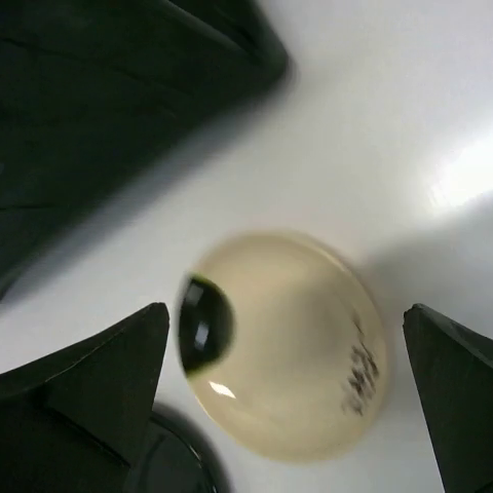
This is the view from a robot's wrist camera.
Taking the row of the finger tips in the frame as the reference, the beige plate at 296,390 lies below it.
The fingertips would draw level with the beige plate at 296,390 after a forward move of 2.5 cm.
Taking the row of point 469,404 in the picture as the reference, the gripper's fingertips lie above it.
